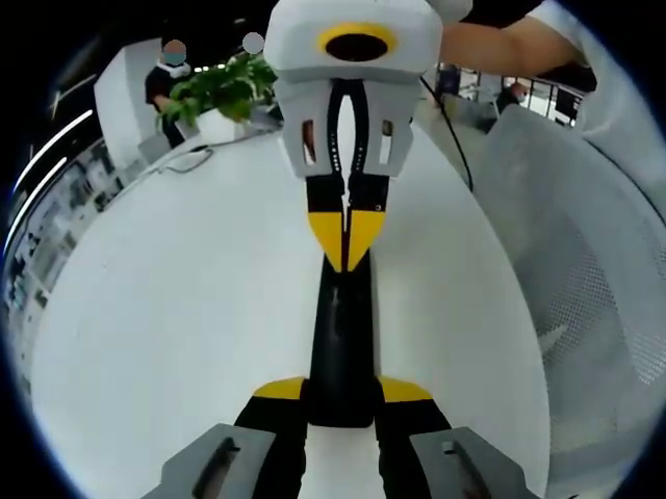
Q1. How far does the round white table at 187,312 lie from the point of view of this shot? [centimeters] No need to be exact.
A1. 16 cm

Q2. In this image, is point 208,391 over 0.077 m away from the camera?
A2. yep

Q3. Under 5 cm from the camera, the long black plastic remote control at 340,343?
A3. nope

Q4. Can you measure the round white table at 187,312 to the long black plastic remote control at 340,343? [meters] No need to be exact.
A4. 0.14 m

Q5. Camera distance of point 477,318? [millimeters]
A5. 145 mm

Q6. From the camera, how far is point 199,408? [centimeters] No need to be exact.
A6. 11 cm

